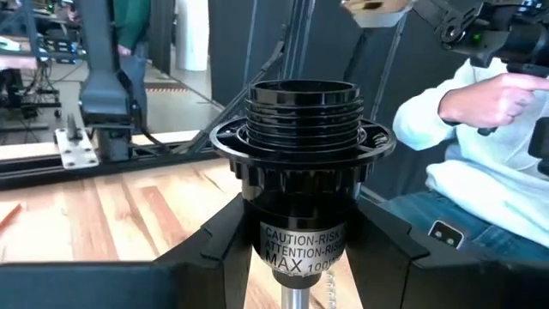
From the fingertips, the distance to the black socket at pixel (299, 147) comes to 3.9 centimetres.
